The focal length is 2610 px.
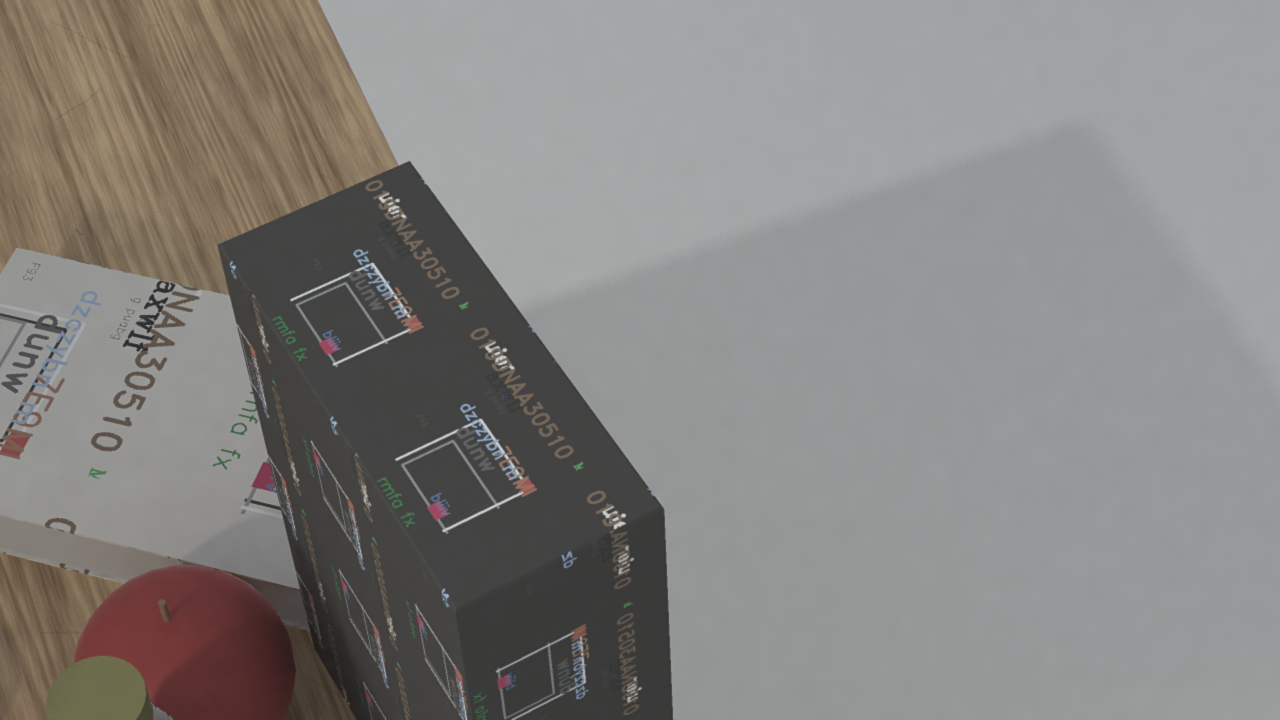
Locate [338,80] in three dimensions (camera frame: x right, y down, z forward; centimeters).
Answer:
(-13.0, -12.0, 112.2)

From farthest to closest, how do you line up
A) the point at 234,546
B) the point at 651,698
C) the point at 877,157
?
the point at 877,157, the point at 234,546, the point at 651,698

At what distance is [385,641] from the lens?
0.800 metres

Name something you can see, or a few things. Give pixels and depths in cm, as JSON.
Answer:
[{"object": "book", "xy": [133, 431], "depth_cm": 97.2}]

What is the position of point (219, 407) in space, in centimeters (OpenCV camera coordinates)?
(-15.8, 1.8, 97.8)

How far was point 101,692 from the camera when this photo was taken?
784 millimetres

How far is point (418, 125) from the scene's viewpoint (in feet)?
7.437

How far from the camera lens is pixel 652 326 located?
211.7 centimetres

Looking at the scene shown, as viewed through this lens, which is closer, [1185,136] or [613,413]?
[613,413]

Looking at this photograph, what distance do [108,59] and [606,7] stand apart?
4.093 ft

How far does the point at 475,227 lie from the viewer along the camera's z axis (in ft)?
7.187

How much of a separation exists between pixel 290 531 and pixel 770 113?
143.3cm

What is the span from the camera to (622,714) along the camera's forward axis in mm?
770

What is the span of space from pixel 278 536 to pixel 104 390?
0.099 meters

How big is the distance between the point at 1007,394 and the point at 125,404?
3.889ft

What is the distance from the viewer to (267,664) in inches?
34.50

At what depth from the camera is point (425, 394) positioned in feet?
2.393

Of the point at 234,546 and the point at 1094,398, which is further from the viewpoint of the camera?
the point at 1094,398
